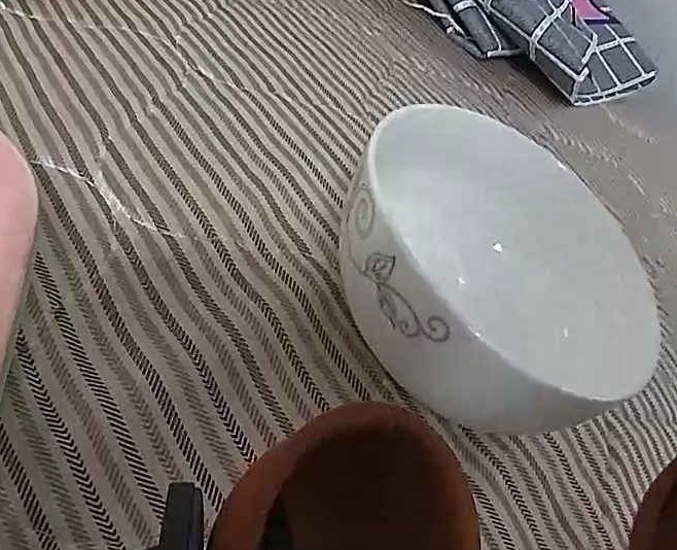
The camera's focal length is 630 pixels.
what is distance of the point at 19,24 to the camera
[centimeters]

25.6 cm

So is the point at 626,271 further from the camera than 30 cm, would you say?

no

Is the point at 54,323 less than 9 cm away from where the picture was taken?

no

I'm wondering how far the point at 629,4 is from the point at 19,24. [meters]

0.682 m

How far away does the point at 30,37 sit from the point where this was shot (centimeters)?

25.4 cm

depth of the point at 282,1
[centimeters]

37.1 cm

